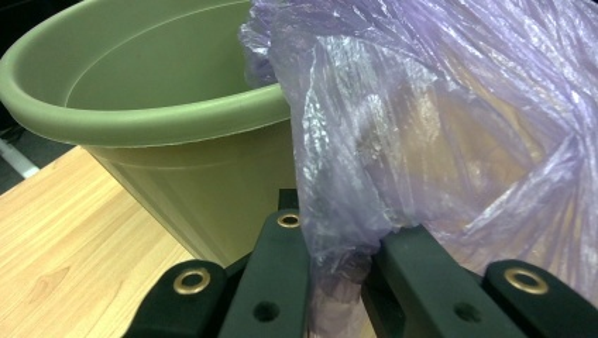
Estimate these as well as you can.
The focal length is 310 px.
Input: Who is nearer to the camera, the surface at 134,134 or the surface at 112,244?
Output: The surface at 134,134.
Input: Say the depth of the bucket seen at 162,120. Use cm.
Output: 9.7 centimeters.
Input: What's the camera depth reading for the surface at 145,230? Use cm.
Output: 31.3 centimeters.
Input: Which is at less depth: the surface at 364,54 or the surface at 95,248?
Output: The surface at 364,54.
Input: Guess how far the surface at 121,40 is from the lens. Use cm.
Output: 22.3 centimeters.
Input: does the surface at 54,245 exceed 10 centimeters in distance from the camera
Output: Yes.
